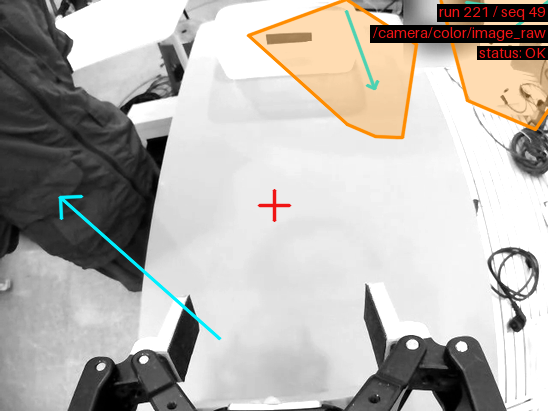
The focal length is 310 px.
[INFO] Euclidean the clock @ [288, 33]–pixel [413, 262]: 57.1 cm
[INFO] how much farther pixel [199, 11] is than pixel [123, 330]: 96.3 cm
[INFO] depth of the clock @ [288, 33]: 65.6 cm
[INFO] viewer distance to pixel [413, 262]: 46.8 cm
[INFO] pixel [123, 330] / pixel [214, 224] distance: 119.3 cm
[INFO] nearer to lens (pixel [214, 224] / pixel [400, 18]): pixel [214, 224]
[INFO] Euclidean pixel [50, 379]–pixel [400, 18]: 228.2 cm
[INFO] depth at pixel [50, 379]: 122.5 cm
